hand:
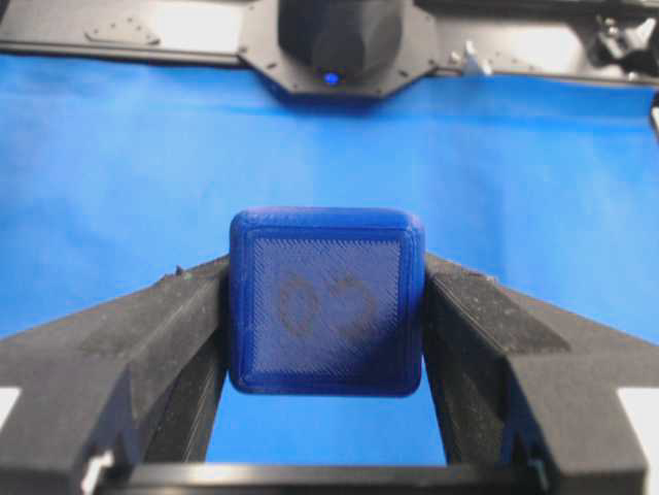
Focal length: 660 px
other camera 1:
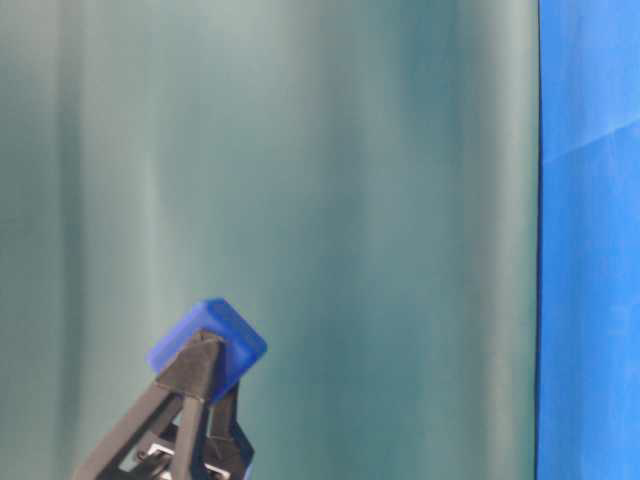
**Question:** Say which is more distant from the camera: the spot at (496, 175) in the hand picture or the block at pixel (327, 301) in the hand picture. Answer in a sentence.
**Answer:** The spot at (496, 175) in the hand picture sits farther back.

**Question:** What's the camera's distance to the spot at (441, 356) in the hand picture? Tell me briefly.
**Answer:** Somewhere near 5.6 inches.

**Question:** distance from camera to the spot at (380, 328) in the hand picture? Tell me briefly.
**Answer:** Estimated at 5.5 inches.

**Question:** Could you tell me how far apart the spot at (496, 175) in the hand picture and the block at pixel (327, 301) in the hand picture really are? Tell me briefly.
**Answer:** ~18.4 inches

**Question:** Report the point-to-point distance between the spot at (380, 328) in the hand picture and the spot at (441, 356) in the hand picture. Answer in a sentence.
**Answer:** I'd say 0.6 inches.

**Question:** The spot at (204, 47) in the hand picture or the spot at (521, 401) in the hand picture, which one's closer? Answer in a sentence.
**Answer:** The spot at (521, 401) in the hand picture is closest.

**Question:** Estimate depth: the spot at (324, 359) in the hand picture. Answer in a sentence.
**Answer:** Its depth is about 5.5 inches.

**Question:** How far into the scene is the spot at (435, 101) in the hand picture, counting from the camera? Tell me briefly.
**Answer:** Somewhere near 24.6 inches.

